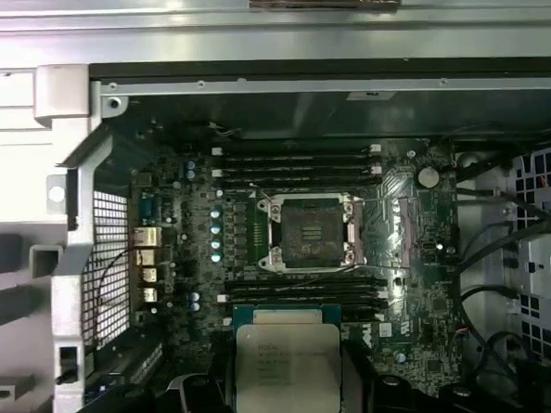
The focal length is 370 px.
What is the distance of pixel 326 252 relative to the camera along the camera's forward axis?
35.2 cm

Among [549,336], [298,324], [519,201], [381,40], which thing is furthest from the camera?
[381,40]

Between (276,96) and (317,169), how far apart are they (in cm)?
14.4

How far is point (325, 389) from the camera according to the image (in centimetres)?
14.5

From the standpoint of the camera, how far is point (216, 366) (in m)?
0.121

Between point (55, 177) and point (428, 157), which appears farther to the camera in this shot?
point (428, 157)

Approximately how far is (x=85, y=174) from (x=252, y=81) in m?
0.114

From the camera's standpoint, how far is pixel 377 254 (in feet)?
1.168

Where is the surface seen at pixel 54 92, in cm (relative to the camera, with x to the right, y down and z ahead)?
(-12.5, -6.5, 20.4)

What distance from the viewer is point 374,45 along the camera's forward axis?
38.8 cm

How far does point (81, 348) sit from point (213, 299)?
15.8 centimetres

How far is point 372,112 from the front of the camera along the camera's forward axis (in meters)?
0.287

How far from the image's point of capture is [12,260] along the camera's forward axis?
0.348m

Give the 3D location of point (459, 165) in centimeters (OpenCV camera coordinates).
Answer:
(18.7, -4.1, 37.6)

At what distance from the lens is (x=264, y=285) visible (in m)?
0.349

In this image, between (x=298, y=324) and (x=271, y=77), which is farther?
(x=271, y=77)

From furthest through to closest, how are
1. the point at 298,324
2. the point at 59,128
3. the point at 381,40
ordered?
1. the point at 381,40
2. the point at 59,128
3. the point at 298,324

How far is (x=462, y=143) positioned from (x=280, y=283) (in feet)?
0.768

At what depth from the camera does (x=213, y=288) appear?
349 mm

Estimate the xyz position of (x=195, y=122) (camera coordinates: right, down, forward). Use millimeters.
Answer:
(-65, -68, 296)

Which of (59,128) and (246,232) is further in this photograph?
(246,232)

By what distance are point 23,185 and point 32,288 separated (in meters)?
0.105
